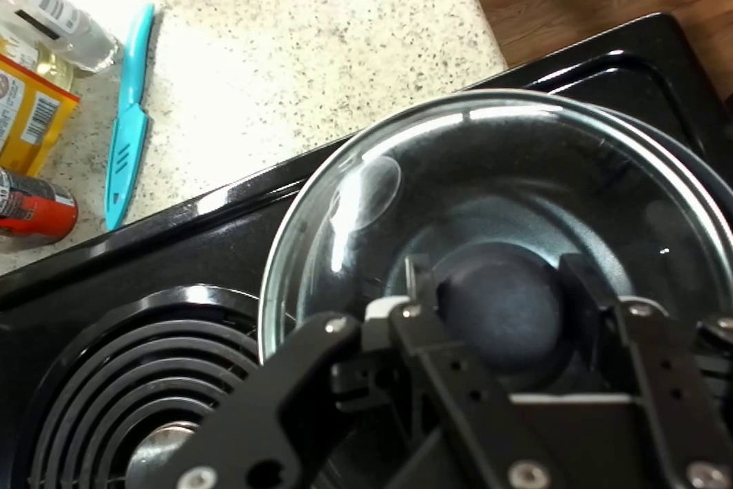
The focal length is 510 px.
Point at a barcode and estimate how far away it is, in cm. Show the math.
Pixel: (45, 103)
Endpoints: (28, 142), (48, 97)
Size in the image = √((48 − 28)² + (142 − 97)²) = 49 px
Actual size ≈ 4.0 cm
Distance = focal length × actual size / size in the image = 510 × 4.0 / 49 = 41.6 cm
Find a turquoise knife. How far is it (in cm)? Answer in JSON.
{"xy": [131, 122], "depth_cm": 41.7}
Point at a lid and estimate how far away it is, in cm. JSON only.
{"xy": [503, 179], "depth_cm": 20.3}
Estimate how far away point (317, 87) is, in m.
0.41
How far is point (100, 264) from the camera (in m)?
0.35
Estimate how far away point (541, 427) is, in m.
0.09
